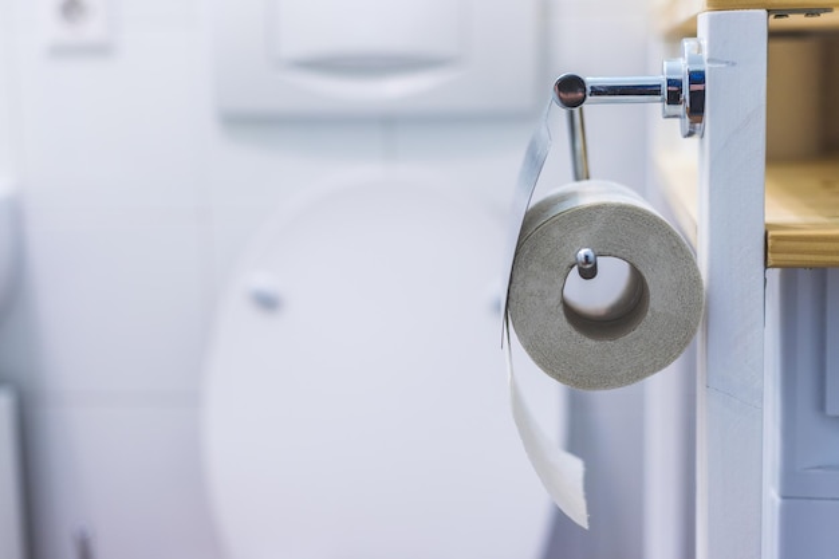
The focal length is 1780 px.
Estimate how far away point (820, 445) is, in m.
0.965
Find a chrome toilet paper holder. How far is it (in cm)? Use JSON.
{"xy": [634, 89], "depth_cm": 87.3}
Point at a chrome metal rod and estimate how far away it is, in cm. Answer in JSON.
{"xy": [625, 90], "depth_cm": 87.6}
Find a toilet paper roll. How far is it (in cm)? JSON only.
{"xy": [630, 315], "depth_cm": 91.2}
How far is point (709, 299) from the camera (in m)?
0.844
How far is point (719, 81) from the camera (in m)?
0.824
